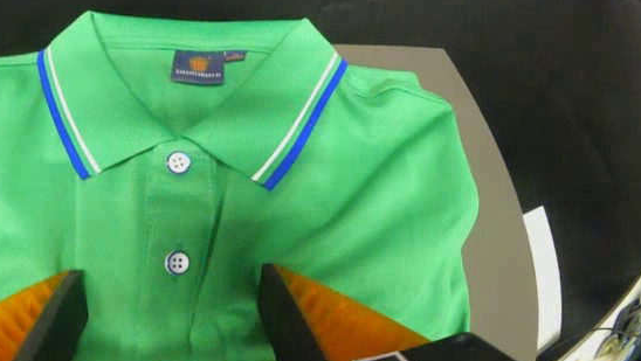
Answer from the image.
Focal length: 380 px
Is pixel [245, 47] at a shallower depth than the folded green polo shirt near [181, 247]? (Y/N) N
